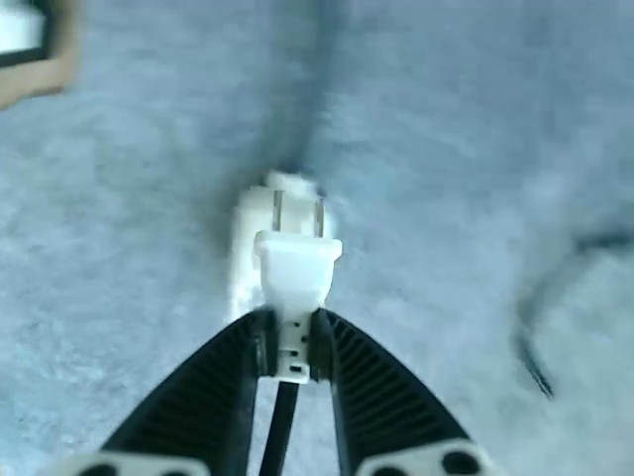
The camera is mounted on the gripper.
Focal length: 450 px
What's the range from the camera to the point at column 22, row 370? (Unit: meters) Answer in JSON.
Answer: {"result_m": 0.182}
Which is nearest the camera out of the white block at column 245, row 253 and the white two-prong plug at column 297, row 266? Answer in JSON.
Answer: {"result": "white two-prong plug"}
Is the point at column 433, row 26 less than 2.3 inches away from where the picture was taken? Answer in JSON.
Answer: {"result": false}
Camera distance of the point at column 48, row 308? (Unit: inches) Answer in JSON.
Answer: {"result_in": 6.7}
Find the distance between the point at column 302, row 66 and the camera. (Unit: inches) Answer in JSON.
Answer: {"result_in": 5.4}
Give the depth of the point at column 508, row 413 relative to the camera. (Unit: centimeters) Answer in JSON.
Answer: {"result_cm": 19.8}
